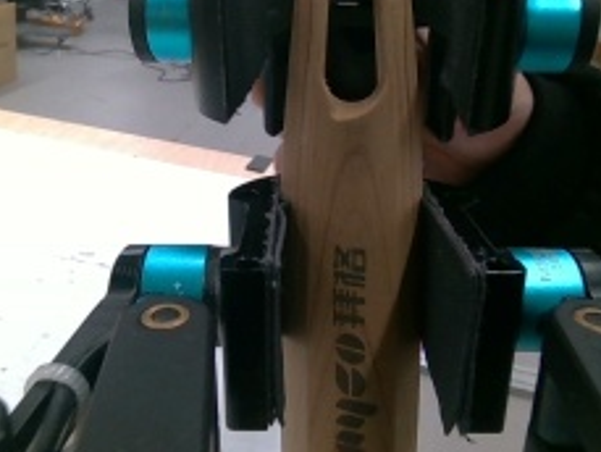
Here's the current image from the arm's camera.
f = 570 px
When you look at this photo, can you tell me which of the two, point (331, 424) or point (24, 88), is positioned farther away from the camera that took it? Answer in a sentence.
Of point (331, 424) and point (24, 88), the one sitting further away is point (24, 88).
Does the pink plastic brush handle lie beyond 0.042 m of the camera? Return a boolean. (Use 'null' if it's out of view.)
null
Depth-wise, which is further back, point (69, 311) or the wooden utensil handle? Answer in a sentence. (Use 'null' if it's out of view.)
Of point (69, 311) and the wooden utensil handle, the one sitting further away is point (69, 311).
